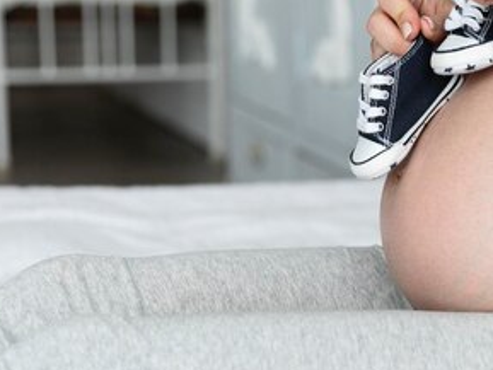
width (the baby sneaker at (396, 108))	5 cm.
distance camera to the baby sneaker at (396, 108)	156 cm.
